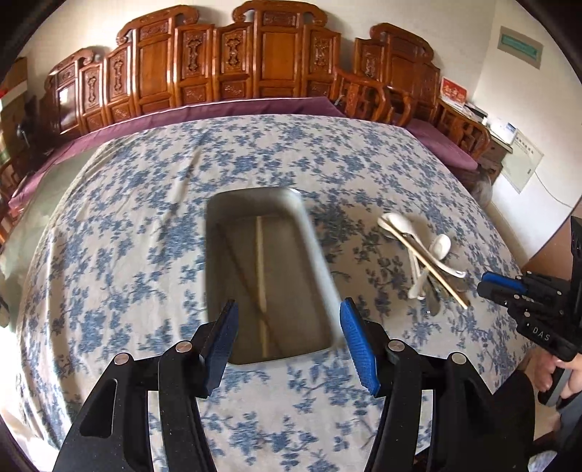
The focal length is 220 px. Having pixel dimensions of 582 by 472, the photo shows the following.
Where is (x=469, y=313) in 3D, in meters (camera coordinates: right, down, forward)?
(0.277, 0.104, 0.253)

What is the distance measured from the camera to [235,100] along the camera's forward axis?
3.194 feet

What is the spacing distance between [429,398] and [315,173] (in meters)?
0.410

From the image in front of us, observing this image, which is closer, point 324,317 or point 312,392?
point 312,392

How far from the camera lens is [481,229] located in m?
0.380

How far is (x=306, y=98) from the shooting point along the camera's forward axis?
1.043 m

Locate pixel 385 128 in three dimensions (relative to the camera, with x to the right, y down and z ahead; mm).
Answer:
(323, -404, 635)

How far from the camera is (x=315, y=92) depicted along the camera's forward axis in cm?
106.1

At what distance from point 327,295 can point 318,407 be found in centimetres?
12.2

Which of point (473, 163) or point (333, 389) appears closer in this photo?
point (333, 389)

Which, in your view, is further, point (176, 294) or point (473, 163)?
point (473, 163)

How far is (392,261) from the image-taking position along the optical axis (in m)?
0.301

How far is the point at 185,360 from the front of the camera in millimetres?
69

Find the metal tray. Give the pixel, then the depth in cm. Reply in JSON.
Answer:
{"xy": [317, 254], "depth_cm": 24.5}

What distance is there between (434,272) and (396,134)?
55.5 centimetres

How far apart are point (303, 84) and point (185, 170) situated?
40.68 inches

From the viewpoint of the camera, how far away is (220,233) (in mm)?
294

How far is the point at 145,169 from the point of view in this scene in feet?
1.271
